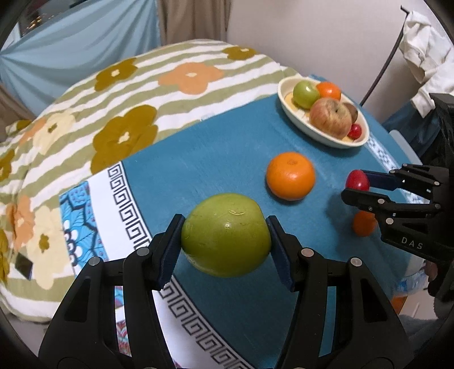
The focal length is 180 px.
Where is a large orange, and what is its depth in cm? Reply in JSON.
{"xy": [291, 176], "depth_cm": 17.3}
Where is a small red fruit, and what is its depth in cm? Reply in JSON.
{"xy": [357, 180], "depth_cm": 14.4}
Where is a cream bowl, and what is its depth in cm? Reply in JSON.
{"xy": [287, 106], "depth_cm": 24.7}
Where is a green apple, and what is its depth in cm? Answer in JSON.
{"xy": [226, 234], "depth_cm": 8.1}
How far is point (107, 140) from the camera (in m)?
0.48
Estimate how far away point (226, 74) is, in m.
0.69
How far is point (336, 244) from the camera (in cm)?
17.3
